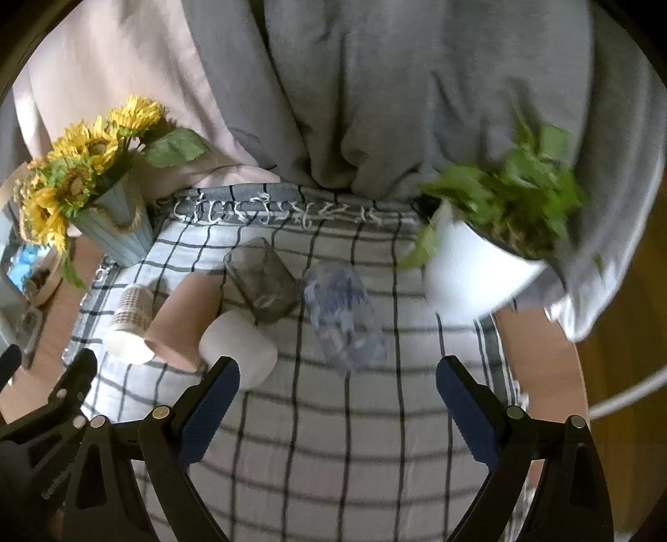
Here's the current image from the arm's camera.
Pixel 501,182 and pixel 245,190: distance?
[a] 796 millimeters
[b] 553 millimeters
[c] 384 millimeters
Answer:
[c] 384 millimeters
Say how much deeper pixel 245,190 sits than pixel 160,154.
[a] 139 millimeters
[b] 296 millimeters
[c] 65 millimeters
Answer:
[a] 139 millimeters
Which is nearer to the camera, would you say: pixel 501,182 or pixel 466,457?
[a] pixel 501,182
[b] pixel 466,457
Answer:
[a] pixel 501,182
Pixel 437,172 farther than pixel 473,223 by?
[a] 177 millimeters
[b] 76 millimeters
[c] 116 millimeters
Answer:
[a] 177 millimeters
What's the depth of pixel 199,250 in this frame?
[a] 198 millimeters
[b] 381 millimeters
Answer:
[b] 381 millimeters
Find the real distance, not the image one, between pixel 160,154 and pixel 466,457.
[a] 557 millimeters
[b] 2749 millimeters
[c] 1614 millimeters
[d] 948 millimeters
Answer:
[a] 557 millimeters
